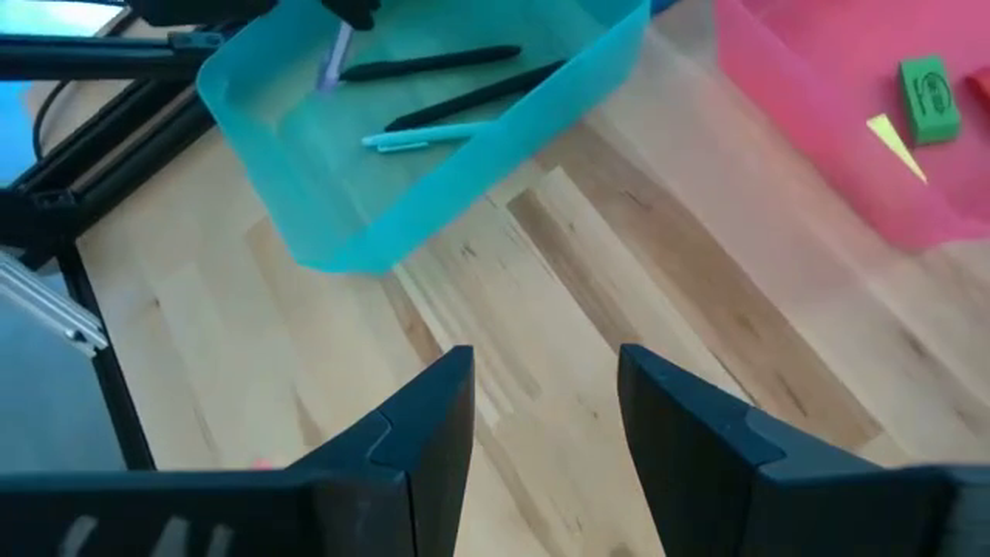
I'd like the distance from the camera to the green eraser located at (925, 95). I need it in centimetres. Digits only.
27.6

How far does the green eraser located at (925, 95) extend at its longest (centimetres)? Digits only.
5.0

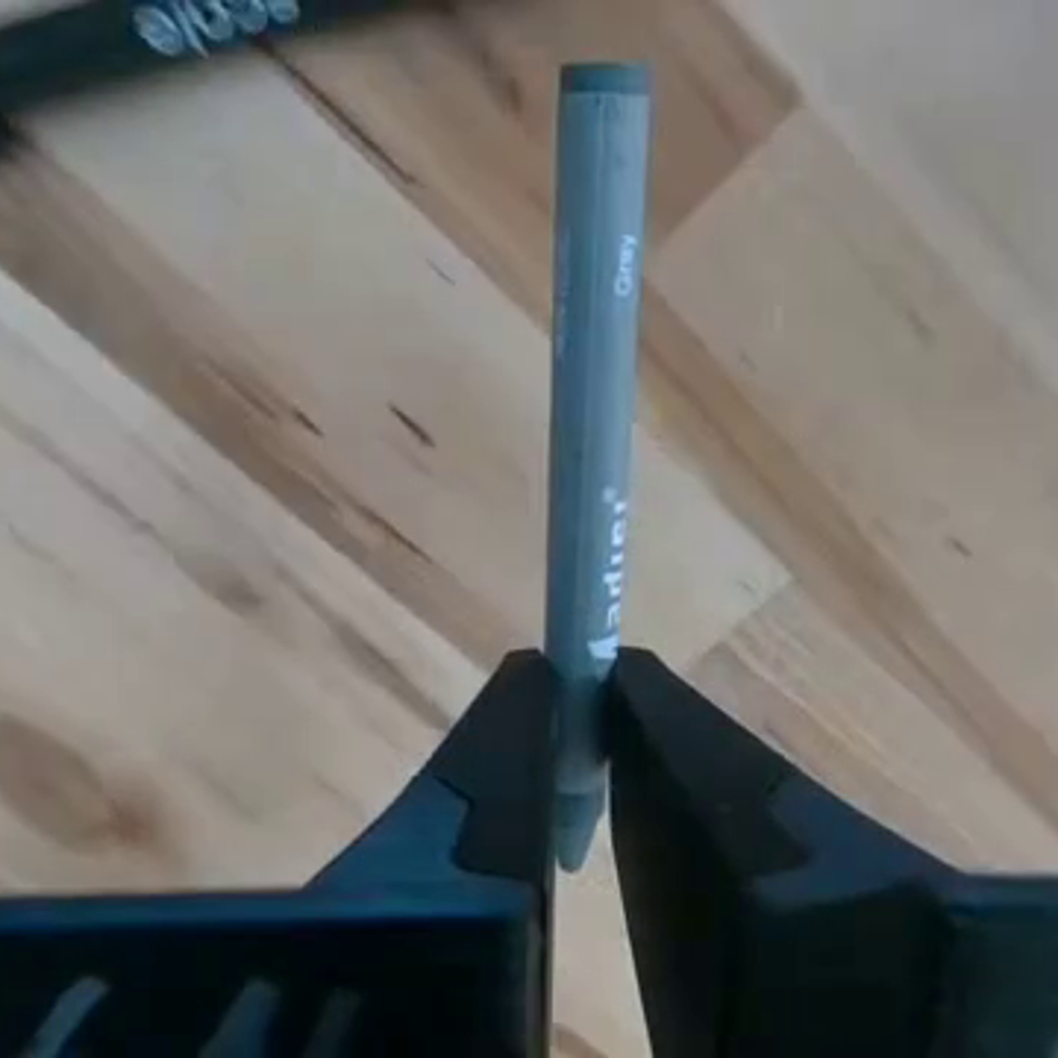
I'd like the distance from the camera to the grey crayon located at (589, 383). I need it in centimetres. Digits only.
9.0

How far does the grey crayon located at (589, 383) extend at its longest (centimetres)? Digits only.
7.7

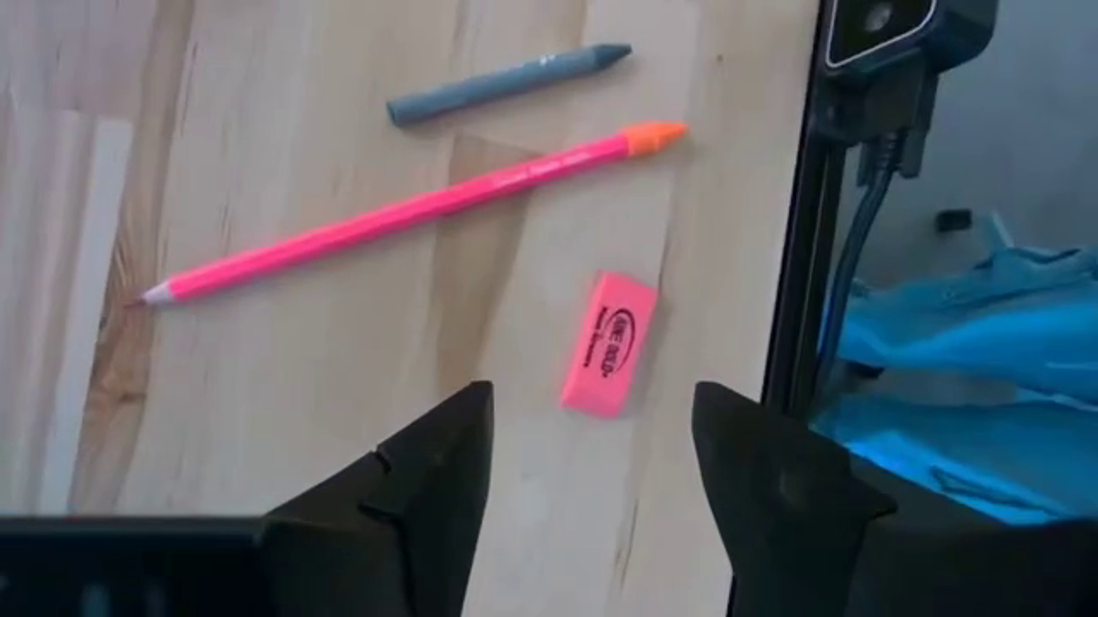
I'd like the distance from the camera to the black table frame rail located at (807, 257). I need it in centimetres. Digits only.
22.2

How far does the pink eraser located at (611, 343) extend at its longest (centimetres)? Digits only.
5.2

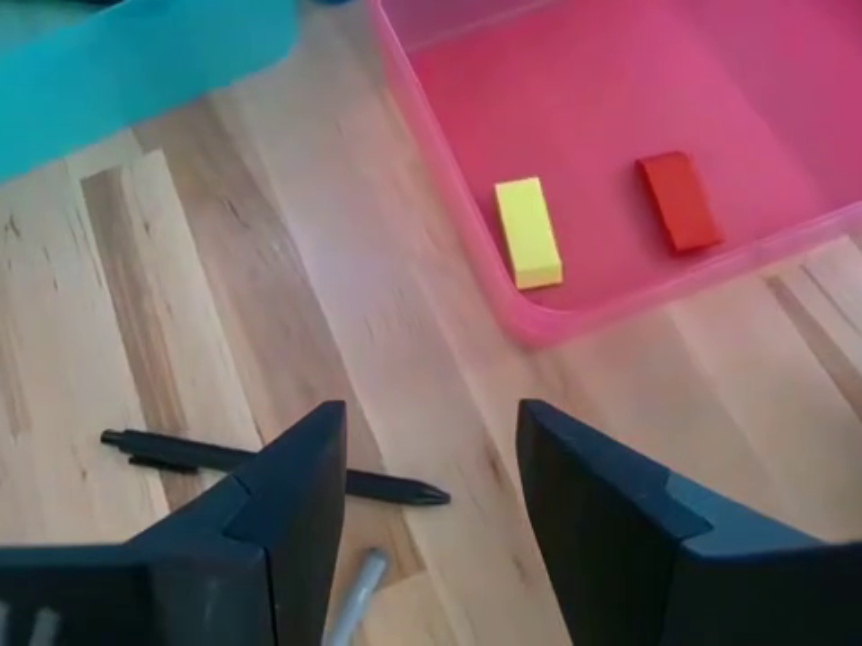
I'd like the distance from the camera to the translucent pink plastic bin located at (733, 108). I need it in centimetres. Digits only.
27.5

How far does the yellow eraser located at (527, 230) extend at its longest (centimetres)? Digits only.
5.1

